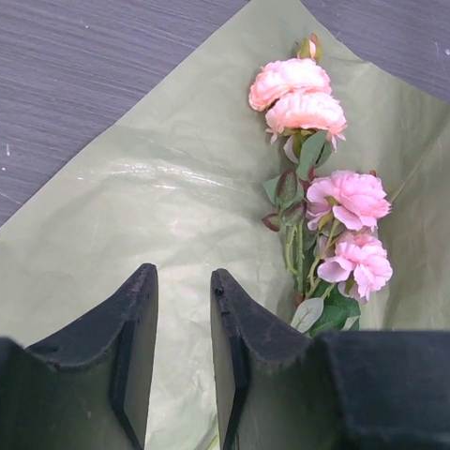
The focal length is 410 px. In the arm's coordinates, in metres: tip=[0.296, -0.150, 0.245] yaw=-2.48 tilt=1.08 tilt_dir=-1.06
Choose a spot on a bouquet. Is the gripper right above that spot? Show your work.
Bouquet: at (330, 205)
Going straight down, the gripper lands at: (114, 292)
Gap right in the picture ≈ 0.188 m
Gap up in the picture ≈ 0.080 m
Picture right, in the arm's axes = (cos(yaw), sin(yaw)) = (cos(-2.48), sin(-2.48)) = (-0.789, -0.614)
Picture up, in the arm's axes = (-sin(yaw), cos(yaw)) = (0.614, -0.789)
Move = gap right × picture right + gap up × picture up = 0.188 × (-0.789, -0.614) + 0.080 × (0.614, -0.789) = (-0.099, -0.179) m
New position = tip + move = (0.296, -0.150) + (-0.099, -0.179) = (0.197, -0.329) m
Length of the move = √((-0.099)² + (-0.179)²) = 0.205 m
Lined up (within 0.02 m)? 0.205 ≥ 0.02, so no
